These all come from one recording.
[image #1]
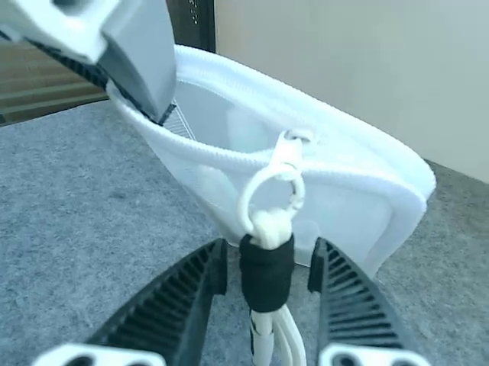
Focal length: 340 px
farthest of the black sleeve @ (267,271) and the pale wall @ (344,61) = the pale wall
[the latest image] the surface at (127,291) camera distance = 27 cm
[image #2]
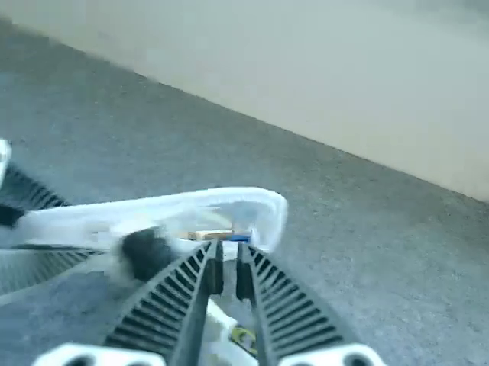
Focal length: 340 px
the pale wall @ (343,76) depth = 47 cm
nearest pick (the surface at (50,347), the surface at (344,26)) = the surface at (50,347)
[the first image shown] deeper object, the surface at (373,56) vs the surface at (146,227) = the surface at (373,56)
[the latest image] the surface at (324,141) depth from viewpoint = 55 cm
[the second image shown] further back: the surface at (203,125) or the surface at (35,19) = the surface at (35,19)
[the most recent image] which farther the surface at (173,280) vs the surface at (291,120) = the surface at (291,120)
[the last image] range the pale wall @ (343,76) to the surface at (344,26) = 6 cm
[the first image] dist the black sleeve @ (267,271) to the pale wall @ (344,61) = 43 cm
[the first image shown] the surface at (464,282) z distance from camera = 28 cm
